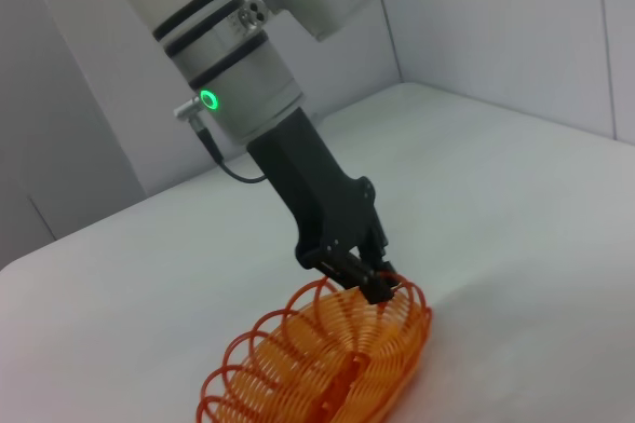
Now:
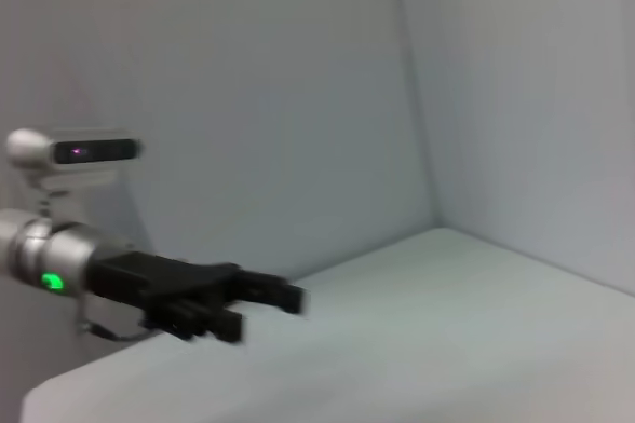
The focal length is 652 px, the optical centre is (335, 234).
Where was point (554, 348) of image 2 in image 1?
[512, 193]
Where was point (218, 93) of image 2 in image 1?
out of view
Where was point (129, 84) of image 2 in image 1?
out of view
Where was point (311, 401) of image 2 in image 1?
[279, 263]
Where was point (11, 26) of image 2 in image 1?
out of view
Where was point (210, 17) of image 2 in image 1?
out of view
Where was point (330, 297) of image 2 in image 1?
hidden
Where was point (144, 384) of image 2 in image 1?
[111, 261]
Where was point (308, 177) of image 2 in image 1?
hidden
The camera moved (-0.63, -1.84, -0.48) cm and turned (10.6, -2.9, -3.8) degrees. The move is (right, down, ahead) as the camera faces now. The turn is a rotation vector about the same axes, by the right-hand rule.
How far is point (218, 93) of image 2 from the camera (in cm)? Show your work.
Same point in image 1: out of view, so can't triangulate
Depth ~ 88.5 cm
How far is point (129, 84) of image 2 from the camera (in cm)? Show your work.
Same point in image 1: out of view, so can't triangulate
Depth ~ 84.7 cm
